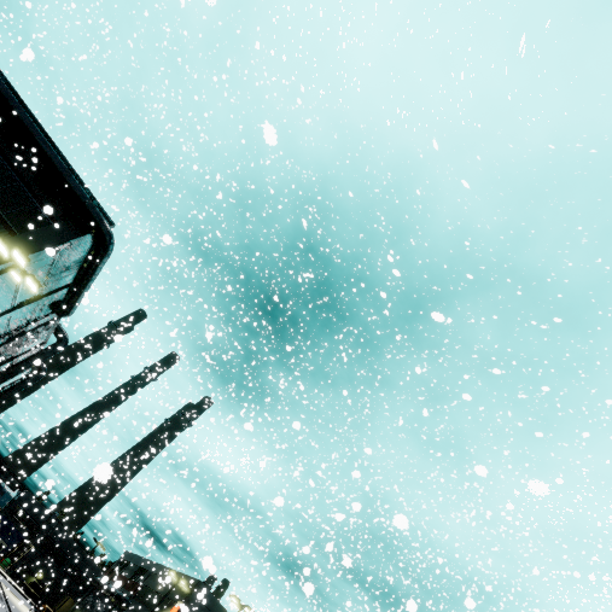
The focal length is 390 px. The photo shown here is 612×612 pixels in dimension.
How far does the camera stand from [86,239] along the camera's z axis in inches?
811

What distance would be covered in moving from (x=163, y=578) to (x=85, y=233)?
37523 millimetres

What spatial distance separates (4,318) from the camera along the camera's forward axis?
24.0m

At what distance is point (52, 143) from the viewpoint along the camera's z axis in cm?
2065

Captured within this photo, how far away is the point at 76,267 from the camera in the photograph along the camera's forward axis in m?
24.3

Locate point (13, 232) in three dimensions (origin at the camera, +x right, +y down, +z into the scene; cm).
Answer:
(-1310, -318, 1829)

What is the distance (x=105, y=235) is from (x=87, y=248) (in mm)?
3616

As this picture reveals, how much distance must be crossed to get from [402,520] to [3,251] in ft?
64.3

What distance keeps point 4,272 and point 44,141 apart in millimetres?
6784

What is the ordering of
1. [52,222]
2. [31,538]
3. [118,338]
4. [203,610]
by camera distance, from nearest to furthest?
[118,338], [52,222], [203,610], [31,538]

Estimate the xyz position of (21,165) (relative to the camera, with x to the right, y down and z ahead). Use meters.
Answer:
(-13.47, -6.50, 19.50)

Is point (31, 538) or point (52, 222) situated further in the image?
point (31, 538)

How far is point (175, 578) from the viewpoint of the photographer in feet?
111

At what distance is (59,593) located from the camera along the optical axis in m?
62.5

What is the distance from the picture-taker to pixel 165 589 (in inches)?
1453

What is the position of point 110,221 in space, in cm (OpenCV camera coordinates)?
(-1016, -427, 2104)

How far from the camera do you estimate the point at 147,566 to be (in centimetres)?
4292

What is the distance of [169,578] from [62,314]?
81.9ft

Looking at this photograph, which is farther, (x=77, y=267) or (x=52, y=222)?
(x=77, y=267)

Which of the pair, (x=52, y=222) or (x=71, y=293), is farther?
(x=71, y=293)

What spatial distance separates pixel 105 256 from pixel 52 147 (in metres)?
5.39

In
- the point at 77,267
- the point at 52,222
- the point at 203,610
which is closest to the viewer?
the point at 52,222

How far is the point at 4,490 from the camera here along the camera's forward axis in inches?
3132
